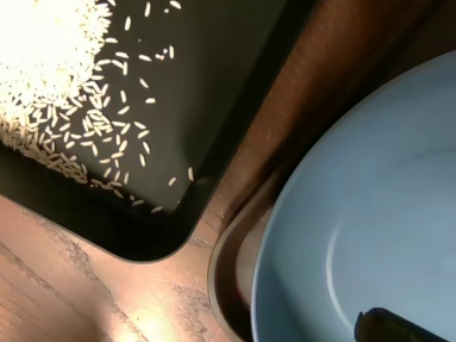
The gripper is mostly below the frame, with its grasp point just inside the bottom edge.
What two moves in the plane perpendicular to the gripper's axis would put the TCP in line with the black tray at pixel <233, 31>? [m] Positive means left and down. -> (-0.030, -0.061)
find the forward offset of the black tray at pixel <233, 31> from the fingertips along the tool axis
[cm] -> 12.8
